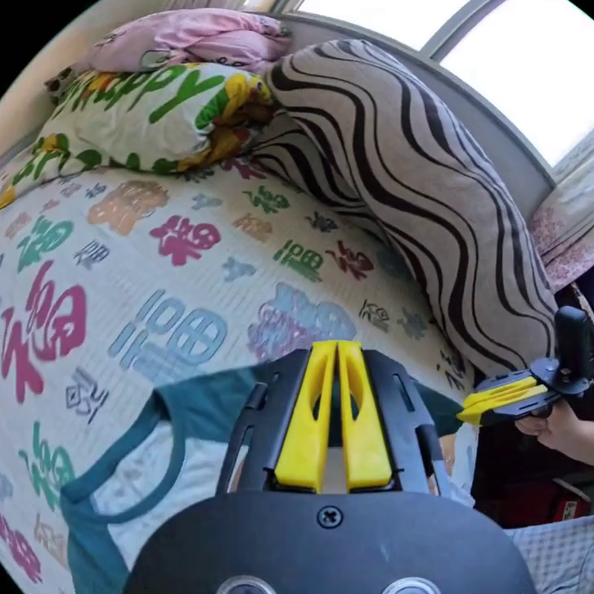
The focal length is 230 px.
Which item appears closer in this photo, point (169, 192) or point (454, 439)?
point (454, 439)

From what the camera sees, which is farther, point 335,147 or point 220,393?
point 335,147

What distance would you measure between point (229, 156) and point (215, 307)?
577mm

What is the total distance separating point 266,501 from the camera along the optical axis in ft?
0.14

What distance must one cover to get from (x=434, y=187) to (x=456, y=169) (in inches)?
2.62

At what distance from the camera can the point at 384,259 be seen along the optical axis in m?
0.65

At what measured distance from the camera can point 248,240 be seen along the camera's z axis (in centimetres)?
50.2

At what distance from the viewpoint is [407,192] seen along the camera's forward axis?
0.41m

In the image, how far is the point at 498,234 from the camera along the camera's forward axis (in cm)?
36.1

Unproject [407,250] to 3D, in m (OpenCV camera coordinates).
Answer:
(0.245, -0.113, 0.484)

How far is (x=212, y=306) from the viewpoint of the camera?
0.38 meters

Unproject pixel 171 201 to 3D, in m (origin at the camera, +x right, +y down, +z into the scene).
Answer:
(-0.308, -0.236, 0.504)

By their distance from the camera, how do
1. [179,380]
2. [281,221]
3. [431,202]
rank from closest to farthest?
[179,380]
[431,202]
[281,221]

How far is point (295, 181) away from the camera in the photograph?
695 mm

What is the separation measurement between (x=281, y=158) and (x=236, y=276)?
1.528 ft

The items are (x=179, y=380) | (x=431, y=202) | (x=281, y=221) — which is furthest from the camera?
(x=281, y=221)

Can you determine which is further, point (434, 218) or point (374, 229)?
point (374, 229)

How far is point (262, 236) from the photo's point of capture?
52.4 centimetres

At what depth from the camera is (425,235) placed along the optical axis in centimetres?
43.3

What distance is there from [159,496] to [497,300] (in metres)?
0.70

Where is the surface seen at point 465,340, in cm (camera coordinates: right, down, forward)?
(40.2, 9.4, 44.9)

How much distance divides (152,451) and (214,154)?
28.48 inches

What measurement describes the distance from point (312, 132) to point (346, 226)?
0.962ft
